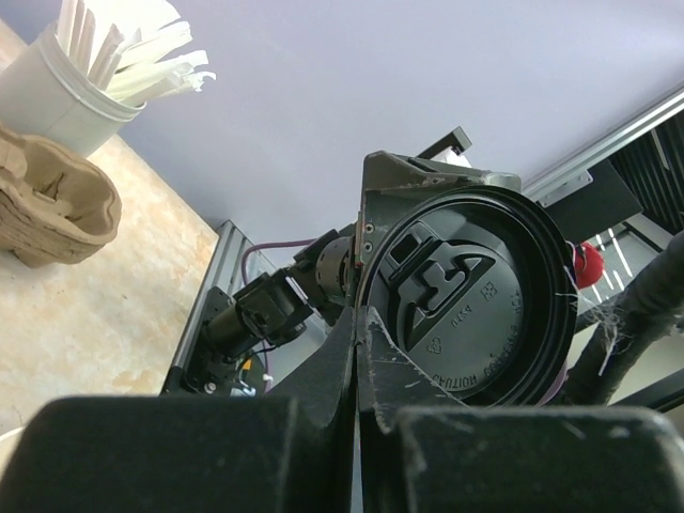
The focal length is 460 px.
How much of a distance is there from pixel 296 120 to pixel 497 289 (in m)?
0.663

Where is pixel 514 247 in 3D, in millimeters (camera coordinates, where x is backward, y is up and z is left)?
(-182, 4, -69)

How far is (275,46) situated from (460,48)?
0.296 meters

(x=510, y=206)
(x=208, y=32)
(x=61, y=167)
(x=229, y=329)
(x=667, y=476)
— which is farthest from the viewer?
(x=208, y=32)

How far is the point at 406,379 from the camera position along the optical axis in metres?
0.089

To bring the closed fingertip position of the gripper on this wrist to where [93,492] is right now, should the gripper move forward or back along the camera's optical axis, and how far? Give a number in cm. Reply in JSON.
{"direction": "back", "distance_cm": 11.9}

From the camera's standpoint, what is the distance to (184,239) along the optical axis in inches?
28.44

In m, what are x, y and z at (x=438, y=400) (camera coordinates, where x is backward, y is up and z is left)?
(-0.078, -0.025, -0.017)

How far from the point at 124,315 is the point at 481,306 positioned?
456 millimetres

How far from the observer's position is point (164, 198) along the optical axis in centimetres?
73.8

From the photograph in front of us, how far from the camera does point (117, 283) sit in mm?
543

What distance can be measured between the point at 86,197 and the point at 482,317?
1.438 feet

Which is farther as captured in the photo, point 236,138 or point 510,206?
point 236,138

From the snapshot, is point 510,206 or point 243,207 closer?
point 510,206

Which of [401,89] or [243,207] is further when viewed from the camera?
[243,207]

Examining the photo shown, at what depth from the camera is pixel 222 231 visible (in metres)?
0.846

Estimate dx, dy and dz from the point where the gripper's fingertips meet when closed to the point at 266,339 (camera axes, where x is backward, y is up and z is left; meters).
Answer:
(-0.435, -0.085, 0.100)

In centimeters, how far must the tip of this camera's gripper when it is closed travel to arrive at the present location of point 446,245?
5.3

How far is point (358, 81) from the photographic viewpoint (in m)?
0.755

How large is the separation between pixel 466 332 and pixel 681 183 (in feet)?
13.185

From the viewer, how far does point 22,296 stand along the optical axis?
43.0 centimetres

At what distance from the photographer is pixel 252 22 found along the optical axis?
2.304 ft

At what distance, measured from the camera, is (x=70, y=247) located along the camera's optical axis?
1.380 feet

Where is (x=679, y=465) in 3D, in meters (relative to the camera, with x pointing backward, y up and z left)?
(-0.030, -0.014, -0.022)

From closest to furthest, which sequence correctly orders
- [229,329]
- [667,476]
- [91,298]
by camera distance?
1. [667,476]
2. [91,298]
3. [229,329]

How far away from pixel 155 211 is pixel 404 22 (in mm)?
478

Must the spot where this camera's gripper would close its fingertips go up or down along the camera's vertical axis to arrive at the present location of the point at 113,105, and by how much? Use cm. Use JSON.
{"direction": "up", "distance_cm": 16.6}
